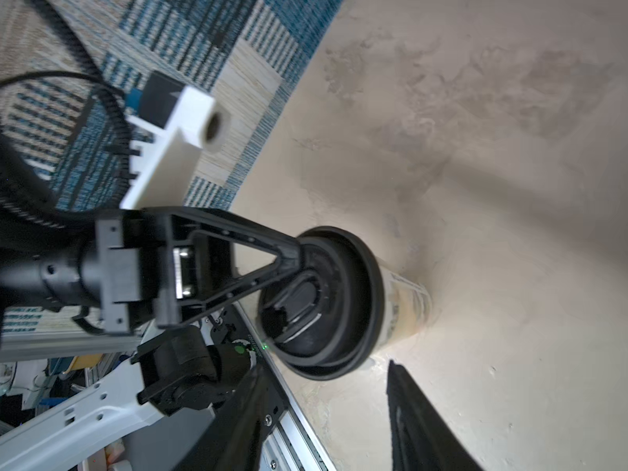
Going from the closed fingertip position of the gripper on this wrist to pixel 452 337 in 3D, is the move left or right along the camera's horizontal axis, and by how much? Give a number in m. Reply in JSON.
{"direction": "right", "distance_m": 0.139}

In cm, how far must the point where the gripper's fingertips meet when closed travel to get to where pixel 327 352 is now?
5.1

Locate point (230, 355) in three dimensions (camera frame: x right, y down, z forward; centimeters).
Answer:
(-12.1, 16.3, 39.8)

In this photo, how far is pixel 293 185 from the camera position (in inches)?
18.39

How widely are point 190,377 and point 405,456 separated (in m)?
0.32

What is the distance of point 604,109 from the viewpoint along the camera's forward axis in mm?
231

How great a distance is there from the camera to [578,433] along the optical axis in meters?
0.20

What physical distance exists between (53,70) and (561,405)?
2.254 ft

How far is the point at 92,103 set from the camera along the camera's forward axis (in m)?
0.43

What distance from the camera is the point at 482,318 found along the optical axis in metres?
0.26

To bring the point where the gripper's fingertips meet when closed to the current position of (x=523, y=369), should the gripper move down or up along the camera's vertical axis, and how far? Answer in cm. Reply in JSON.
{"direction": "down", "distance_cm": 6.3}

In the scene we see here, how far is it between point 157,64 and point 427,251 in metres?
0.50

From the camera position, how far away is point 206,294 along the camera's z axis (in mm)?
170

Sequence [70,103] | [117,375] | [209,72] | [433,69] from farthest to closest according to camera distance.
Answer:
1. [209,72]
2. [70,103]
3. [433,69]
4. [117,375]

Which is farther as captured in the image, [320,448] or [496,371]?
[320,448]

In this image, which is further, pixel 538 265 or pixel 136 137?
pixel 538 265

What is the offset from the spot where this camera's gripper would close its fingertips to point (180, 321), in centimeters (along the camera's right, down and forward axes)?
(-8.3, -0.3, 6.4)

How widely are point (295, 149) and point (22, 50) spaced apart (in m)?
0.38

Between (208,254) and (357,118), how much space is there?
0.32m

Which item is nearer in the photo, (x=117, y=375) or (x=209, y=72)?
(x=117, y=375)

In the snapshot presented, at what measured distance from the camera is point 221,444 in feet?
0.21

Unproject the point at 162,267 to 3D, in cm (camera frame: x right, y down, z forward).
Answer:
(-8.7, 1.7, 15.8)

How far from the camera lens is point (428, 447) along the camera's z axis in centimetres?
6.1

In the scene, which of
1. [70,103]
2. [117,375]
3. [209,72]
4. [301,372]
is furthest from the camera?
[209,72]

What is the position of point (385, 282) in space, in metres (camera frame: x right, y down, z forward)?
(0.043, 0.026, 0.156)

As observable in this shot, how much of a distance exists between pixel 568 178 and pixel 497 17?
0.21 meters

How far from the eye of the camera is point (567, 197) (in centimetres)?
23.5
